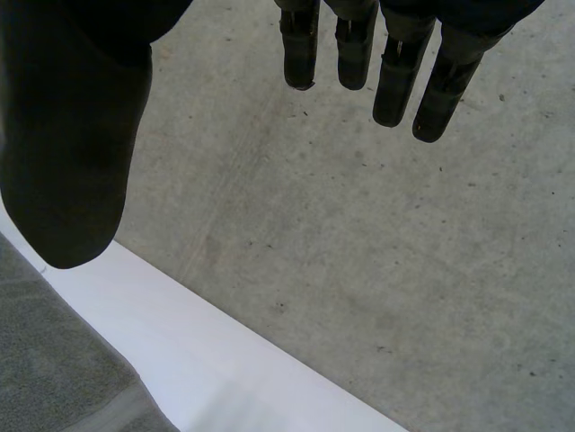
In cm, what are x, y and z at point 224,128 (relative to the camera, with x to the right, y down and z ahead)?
(-12.1, -17.0, 71.1)

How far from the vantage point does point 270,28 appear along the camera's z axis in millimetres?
679

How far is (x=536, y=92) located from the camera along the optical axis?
1.905 ft

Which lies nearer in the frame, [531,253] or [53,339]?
[53,339]

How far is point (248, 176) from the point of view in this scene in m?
0.703

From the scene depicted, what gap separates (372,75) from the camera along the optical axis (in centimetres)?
63.8

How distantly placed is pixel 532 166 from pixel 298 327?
0.501 meters

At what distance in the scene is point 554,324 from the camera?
1.930ft

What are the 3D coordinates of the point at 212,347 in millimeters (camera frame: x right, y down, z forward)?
(-123, 231, 606)

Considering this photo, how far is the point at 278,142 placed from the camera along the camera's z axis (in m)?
0.686

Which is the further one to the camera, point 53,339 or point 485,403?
point 485,403

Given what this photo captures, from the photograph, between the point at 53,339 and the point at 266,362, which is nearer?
the point at 53,339

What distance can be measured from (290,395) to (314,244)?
265 mm

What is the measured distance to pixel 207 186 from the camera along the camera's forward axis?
2.376ft

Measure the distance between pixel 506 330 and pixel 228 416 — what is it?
48.2 centimetres

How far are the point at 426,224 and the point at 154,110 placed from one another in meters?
0.590

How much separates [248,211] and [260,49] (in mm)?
316

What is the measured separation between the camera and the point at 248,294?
714 millimetres

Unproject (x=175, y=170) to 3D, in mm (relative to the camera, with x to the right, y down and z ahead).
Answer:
(-227, -89, 740)

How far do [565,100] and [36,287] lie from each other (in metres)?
0.858

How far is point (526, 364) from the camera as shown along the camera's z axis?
601mm
